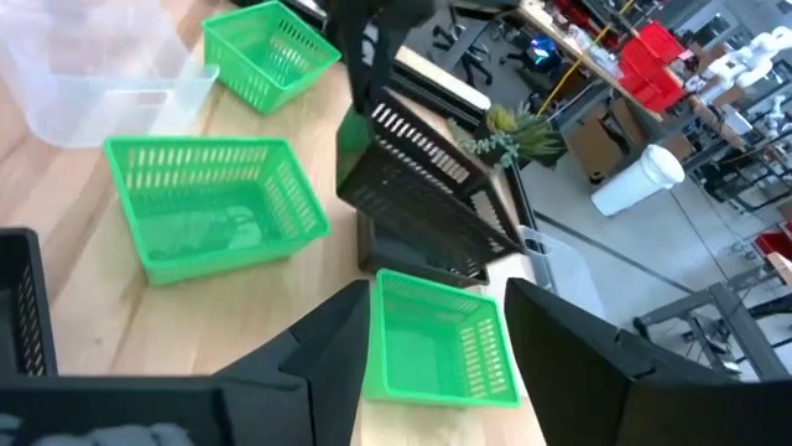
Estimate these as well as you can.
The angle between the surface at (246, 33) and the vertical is 12°.
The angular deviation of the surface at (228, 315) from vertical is 90°.
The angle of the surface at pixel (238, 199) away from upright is 87°.
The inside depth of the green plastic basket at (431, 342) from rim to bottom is 0.053 m.
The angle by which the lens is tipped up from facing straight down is 51°.
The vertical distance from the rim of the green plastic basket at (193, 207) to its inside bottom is 0.056 m.
